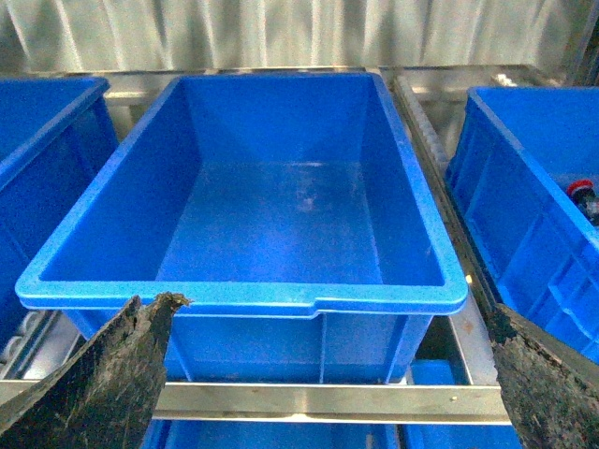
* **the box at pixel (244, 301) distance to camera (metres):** 0.271
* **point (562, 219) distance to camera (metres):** 0.363
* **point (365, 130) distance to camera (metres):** 0.703
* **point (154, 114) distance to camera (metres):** 0.545
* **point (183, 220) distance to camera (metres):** 0.626
